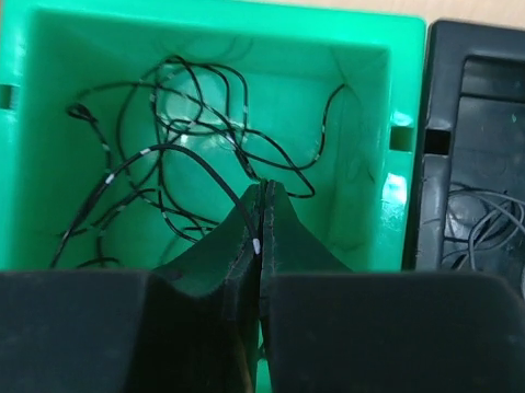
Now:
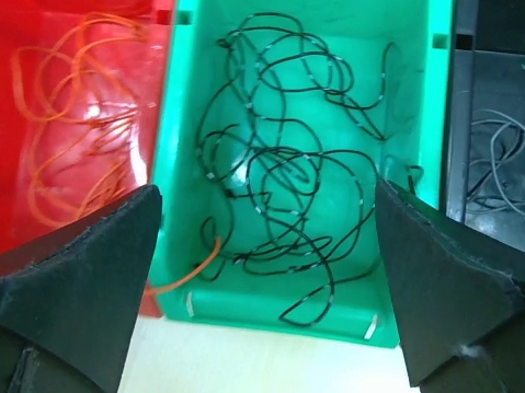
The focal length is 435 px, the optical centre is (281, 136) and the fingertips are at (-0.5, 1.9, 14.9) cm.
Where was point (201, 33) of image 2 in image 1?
[34, 109]
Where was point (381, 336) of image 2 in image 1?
out of view
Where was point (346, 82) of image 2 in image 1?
[276, 136]
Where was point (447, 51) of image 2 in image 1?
[412, 155]
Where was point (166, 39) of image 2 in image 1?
out of view
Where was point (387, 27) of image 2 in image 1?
[337, 70]
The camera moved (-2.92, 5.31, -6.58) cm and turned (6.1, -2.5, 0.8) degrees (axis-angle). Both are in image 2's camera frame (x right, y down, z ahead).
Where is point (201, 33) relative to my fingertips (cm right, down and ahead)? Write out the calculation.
Match in image 1: (34, 109)
Lens distortion: small
Without the rotation = (34, 109) rotated by (-6.1, 2.5, -0.8) degrees = (59, 159)
Shift in x = 59 - 201 = -142 px
Pixels from centre = 59 - 281 = -222 px
Depth = (focal length * move right - pixels from centre * move ahead) / shift = (435 * (-2.92) - (-222) * (-6.58)) / (-142) = (-1270.2 - 1460.76) / (-142) = -2730.96 / (-142) = 19.2 cm
Right of the camera = (x - centre x) * depth / focal length = (201 - 281) * 19.2 / 435 = -3.5 cm
Down from the camera = (y - centre y) * depth / focal length = (33 - 136) * 19.2 / 435 = -4.5 cm
From the fingertips = (right, down, depth) - fingertips = (-3.5, -4.5, 19.2) - (-0.5, 1.9, 14.9) = (-3.0, -6.4, 4.3) cm
Between the fingers? no
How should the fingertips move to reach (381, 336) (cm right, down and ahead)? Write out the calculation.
Match in image 1: out of view, so can't triangulate
Depth by eye ≈ 20.7 cm
Right of the camera = (x - centre x) * depth / focal length = (381 - 281) * 20.7 / 435 = 4.8 cm
Down from the camera = (y - centre y) * depth / focal length = (336 - 136) * 20.7 / 435 = 9.5 cm
From the fingertips = (right, down, depth) - fingertips = (4.8, 9.5, 20.7) - (-0.5, 1.9, 14.9) = (5.3, 7.6, 5.8) cm
Between the fingers? no
